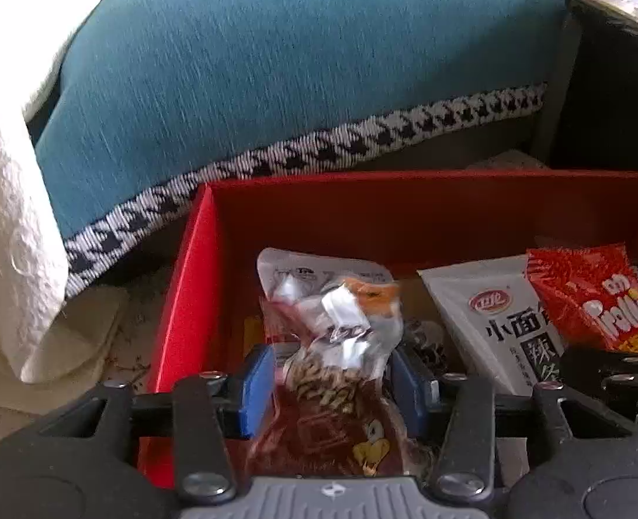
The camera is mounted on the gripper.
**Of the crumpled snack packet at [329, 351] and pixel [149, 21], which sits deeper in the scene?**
pixel [149, 21]

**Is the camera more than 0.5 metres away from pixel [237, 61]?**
no

